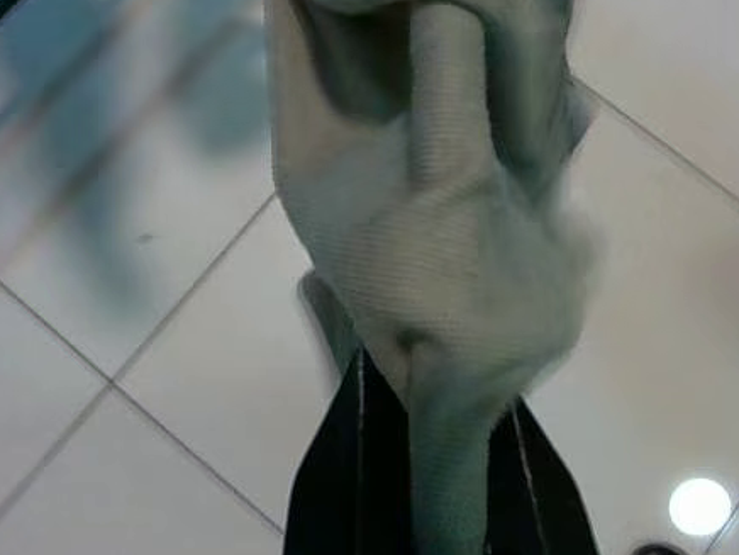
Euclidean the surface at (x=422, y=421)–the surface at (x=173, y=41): 0.860 m
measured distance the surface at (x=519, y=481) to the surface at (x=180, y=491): 0.703 m
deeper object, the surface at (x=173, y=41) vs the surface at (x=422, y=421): The surface at (x=173, y=41)
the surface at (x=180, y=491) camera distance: 0.712 m
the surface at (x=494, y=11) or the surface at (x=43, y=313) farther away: The surface at (x=43, y=313)
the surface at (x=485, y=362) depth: 0.066 m
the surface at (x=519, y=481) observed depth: 0.070 m
